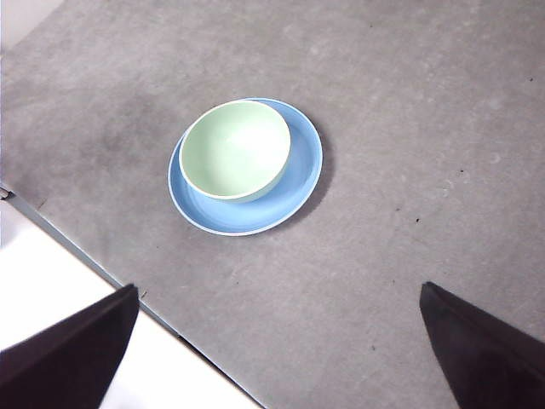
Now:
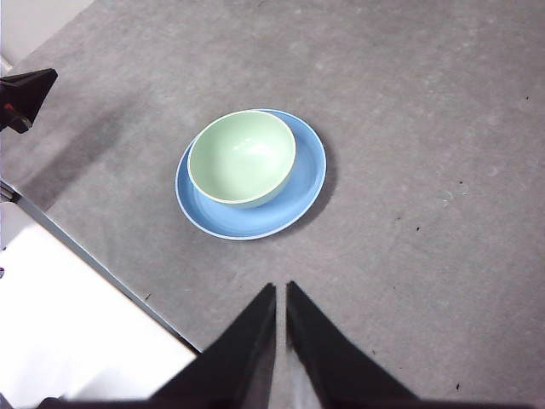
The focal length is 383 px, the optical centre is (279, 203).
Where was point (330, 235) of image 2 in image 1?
[328, 228]
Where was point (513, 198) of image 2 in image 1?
[516, 186]
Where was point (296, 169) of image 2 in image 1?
[292, 160]
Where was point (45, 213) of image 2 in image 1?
[38, 211]
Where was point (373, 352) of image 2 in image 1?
[373, 347]
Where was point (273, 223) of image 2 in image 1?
[269, 217]
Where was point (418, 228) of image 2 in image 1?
[418, 220]
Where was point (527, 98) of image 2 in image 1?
[531, 80]
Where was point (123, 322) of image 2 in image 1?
hidden
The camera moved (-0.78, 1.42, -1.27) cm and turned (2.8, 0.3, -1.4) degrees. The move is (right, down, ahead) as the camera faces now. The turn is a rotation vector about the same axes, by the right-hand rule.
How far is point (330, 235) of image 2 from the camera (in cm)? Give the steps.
Match in image 1: (328, 228)
Lens distortion: small
Without the rotation = (328, 228) rotated by (-2.8, -0.3, 1.4) degrees = (325, 248)
Disparity in y = 248 - 235 = 13 px
Pixels from centre = 248 - 203 = 45 px
Depth = (focal length × move down - pixels from centre × move ahead) / disparity = (383 × 1.42 - 45 × (-1.27)) / 13 = (543.86 - (-57.15)) / 13 = 601.01 / 13 = 46.2 cm
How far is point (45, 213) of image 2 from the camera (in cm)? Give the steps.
Match in image 1: (38, 211)
Lens distortion: small
Without the rotation = (38, 211) rotated by (-2.8, -0.3, 1.4) degrees = (34, 224)
Disparity in x = 34 - 45 = -11 px
Pixels from centre = 34 - 279 = -245 px
Depth = (focal length × move right - pixels from centre × move ahead) / disparity = (383 × (-0.78) - (-245) × (-1.27)) / (-11) = (-298.74 - 311.15) / (-11) = -609.89 / (-11) = 55.4 cm
